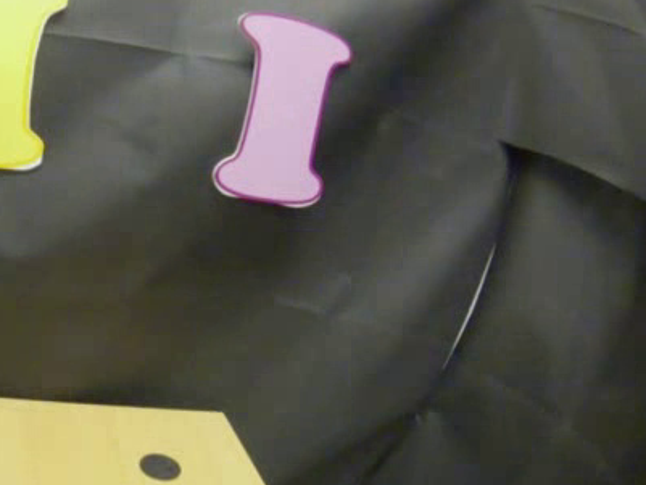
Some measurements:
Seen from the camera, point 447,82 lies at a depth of 0.808 meters.
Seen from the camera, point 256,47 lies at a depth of 0.661 meters.
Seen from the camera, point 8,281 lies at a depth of 0.558 meters.
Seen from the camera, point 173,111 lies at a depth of 0.625 meters.
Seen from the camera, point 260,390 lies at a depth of 0.768 meters.
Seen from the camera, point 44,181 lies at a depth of 0.562 meters.
